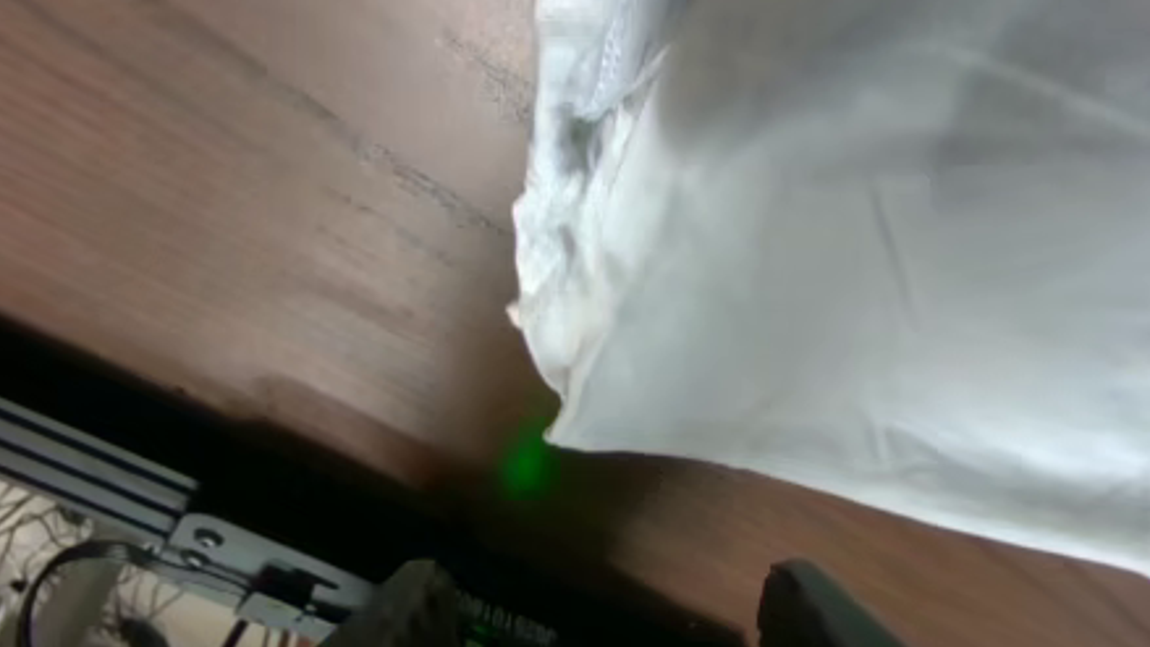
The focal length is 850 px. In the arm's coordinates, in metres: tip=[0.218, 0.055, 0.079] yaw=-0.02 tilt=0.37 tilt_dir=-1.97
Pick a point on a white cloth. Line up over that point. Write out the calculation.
White cloth: pixel (978, 210)
Going straight down, the gripper lands at: (677, 138)
Offset right in the picture ≈ 0.057 m
Offset up in the picture ≈ -0.010 m
Picture right, in the arm's axes = (cos(yaw), sin(yaw)) = (cos(-0.02), sin(-0.02)) = (1.000, -0.020)
Picture up, in the arm's axes = (-sin(yaw), cos(yaw)) = (0.020, 1.000)
Move = offset right × picture right + offset up × picture up = 0.057 × (1.000, -0.020) + (-0.010) × (0.020, 1.000) = (0.057, -0.011) m
New position = tip + move = (0.218, 0.055) + (0.057, -0.011) = (0.275, 0.044) m
Length of the move = √(0.057² + (-0.011)²) = 0.058 m
Lined up to begin with (within 0.02 m)? 0.058 ≥ 0.02, so no
